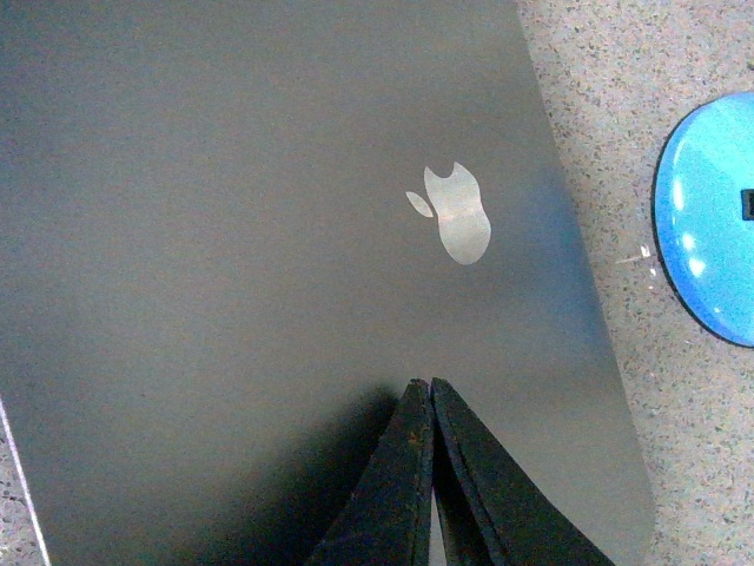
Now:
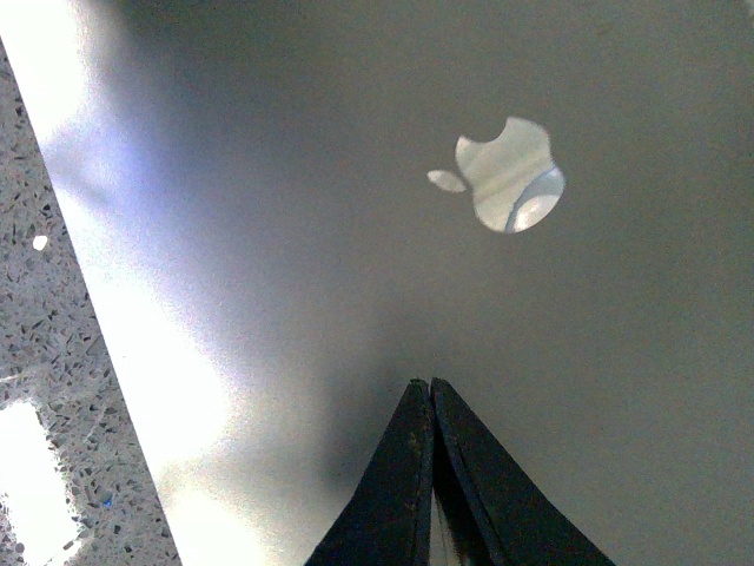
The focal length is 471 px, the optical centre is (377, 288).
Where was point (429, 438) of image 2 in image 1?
on the gripper
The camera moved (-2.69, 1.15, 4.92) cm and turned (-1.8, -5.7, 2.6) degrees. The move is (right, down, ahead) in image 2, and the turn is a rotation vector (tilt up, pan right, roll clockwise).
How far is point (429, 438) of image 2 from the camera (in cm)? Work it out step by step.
Match in image 1: it moves with the camera, so can't triangulate
Estimated depth ≈ 7.8 cm
